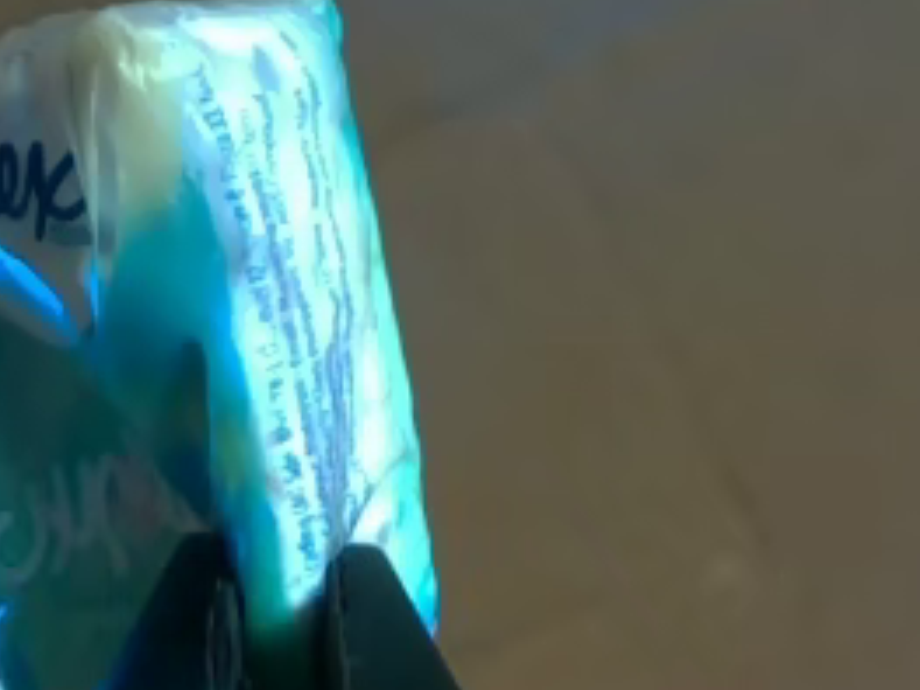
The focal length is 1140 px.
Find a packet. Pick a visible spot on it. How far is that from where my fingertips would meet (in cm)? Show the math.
Where the fingertips would meet: at (309, 602), depth ≈ 9.5 cm
Packet: at (99, 176), depth ≈ 8.8 cm
Forward = object depth - fingertip depth = 8.8 - 9.5 = -0.7 cm
Right of the fingertips ≈ -1.6 cm
Down from the fingertips ≈ -3.5 cm
Total distance = √(forward² + right² + down²) = √((-0.7)² + (-1.6)² + (-3.5)²) = 3.9 cm
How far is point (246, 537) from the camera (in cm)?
8.4
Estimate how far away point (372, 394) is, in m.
0.102
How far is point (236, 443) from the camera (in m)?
0.085
